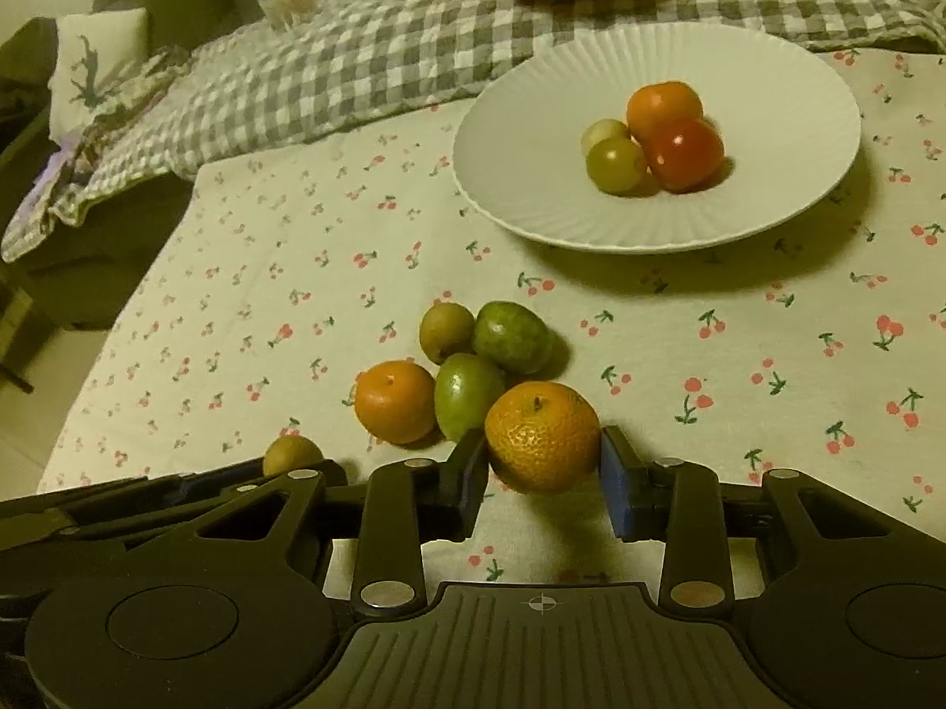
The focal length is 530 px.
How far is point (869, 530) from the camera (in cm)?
6.6
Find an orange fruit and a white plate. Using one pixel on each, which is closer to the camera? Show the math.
Orange fruit: at (541, 429), depth ~ 12.7 cm
White plate: at (789, 122), depth ~ 24.1 cm
Compare the depths: 12.7 < 24.1
Closer to the camera: orange fruit
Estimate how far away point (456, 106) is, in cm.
37.1
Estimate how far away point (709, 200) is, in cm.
23.3
